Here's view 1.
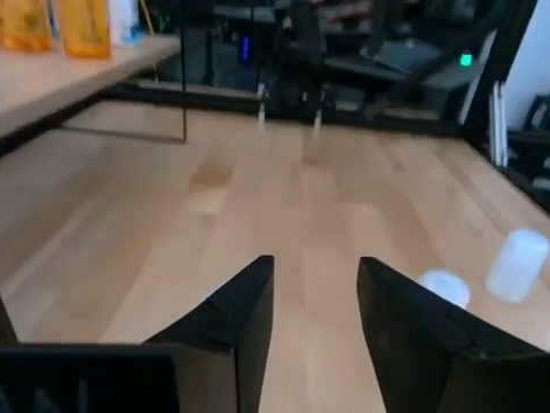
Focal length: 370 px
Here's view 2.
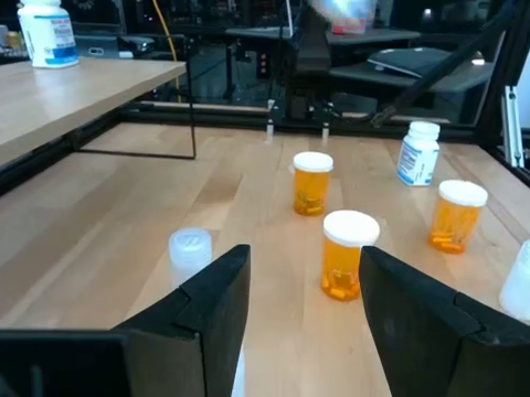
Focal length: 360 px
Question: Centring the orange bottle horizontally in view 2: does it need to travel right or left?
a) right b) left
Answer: b)

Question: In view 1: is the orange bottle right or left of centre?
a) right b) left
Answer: b)

